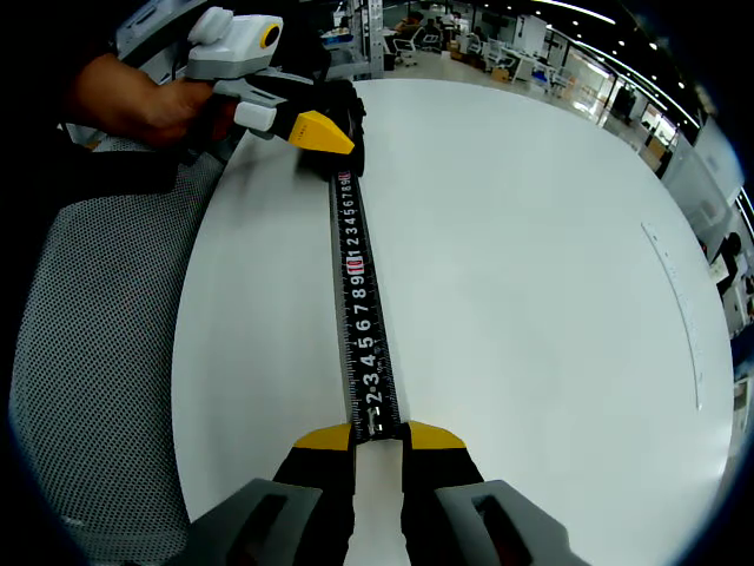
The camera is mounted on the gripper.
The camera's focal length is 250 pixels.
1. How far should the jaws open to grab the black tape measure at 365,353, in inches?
0.9 in
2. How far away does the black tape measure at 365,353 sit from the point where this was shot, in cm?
12.2 cm
